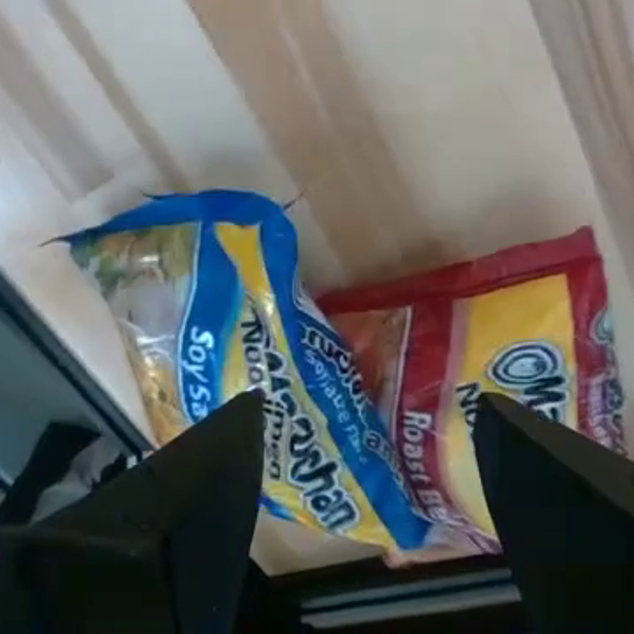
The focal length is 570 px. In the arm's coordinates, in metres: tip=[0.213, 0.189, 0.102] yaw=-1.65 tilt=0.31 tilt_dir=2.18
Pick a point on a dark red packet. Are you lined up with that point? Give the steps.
Dark red packet: pixel (515, 377)
Going straight down, the gripper lands at: (424, 218)
Error right in the picture ≈ 0.033 m
Error up in the picture ≈ -0.028 m
Picture right, in the arm's axes = (cos(yaw), sin(yaw)) = (cos(-1.65), sin(-1.65)) = (-0.079, -0.997)
Picture up, in the arm's axes = (-sin(yaw), cos(yaw)) = (0.997, -0.079)
Move = error right * picture right + error up * picture up = 0.033 * (-0.079, -0.997) + (-0.028) * (0.997, -0.079) = (-0.031, -0.031) m
New position = tip + move = (0.213, 0.189) + (-0.031, -0.031) = (0.182, 0.158) m
Length of the move = sqrt((-0.031)^2 + (-0.031)^2) = 0.044 m
Lined up (within 0.02 m)? 0.044 >= 0.02, so no
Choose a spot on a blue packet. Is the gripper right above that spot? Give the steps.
Blue packet: pixel (215, 377)
Going straight down, the gripper lands at: (424, 218)
Error right in the picture ≈ -0.055 m
Error up in the picture ≈ -0.035 m
Picture right, in the arm's axes = (cos(yaw), sin(yaw)) = (cos(-1.65), sin(-1.65)) = (-0.079, -0.997)
Picture up, in the arm's axes = (-sin(yaw), cos(yaw)) = (0.997, -0.079)
Move = error right * picture right + error up * picture up = -0.055 * (-0.079, -0.997) + (-0.035) * (0.997, -0.079) = (-0.031, 0.058) m
New position = tip + move = (0.213, 0.189) + (-0.031, 0.058) = (0.182, 0.247) m
Length of the move = sqrt((-0.031)^2 + 0.058^2) = 0.066 m
Lined up (within 0.02 m)? 0.066 >= 0.02, so no
